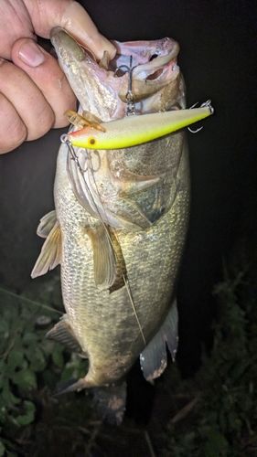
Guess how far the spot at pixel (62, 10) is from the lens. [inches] About 16.9 in from the camera.
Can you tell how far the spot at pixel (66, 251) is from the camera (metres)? Around 0.497 m.
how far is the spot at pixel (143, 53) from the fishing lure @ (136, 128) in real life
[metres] About 0.098 m apart.
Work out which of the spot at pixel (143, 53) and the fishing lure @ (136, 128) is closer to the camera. The fishing lure @ (136, 128), by the look of it.
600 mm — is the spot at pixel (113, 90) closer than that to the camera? yes
